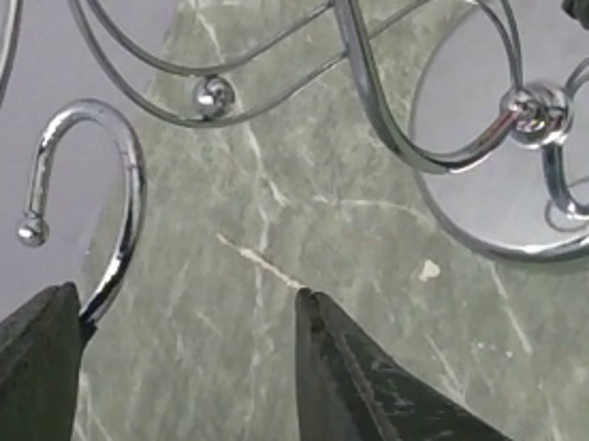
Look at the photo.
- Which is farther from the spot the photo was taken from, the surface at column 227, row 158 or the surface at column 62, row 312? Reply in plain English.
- the surface at column 227, row 158
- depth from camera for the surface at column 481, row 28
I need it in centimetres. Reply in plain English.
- Approximately 49.6cm.
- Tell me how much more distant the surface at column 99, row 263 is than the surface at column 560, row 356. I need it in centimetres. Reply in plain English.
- That's about 22.2cm.
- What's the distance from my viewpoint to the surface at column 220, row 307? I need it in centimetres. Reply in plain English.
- 58.9cm, roughly.
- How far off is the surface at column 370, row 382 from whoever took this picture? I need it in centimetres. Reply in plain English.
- It's roughly 10.3cm from the lens.
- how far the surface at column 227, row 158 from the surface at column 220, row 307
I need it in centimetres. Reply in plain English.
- Close to 9.7cm.
